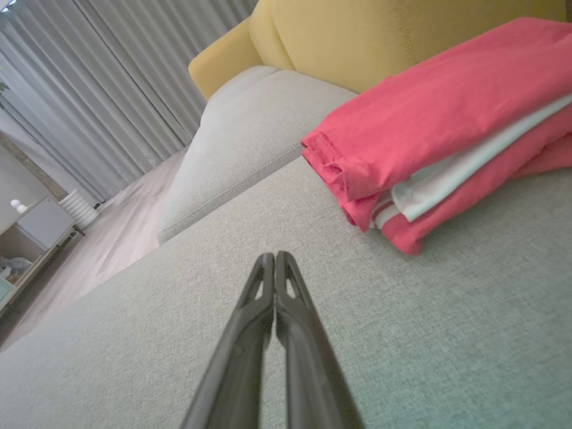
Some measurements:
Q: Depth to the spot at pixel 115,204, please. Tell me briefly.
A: That's 3.09 meters.
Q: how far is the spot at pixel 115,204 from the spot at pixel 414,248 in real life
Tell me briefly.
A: About 3.49 meters.
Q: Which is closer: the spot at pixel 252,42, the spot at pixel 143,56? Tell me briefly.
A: It looks like the spot at pixel 252,42 is nearer.
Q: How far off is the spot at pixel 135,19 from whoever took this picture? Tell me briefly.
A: Depth: 2.98 meters.
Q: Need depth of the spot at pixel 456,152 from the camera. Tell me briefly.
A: 0.17 meters, roughly.
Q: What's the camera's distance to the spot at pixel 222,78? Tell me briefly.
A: 2.62 meters.
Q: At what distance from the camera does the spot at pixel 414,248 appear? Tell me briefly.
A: It's roughly 0.18 meters from the lens.
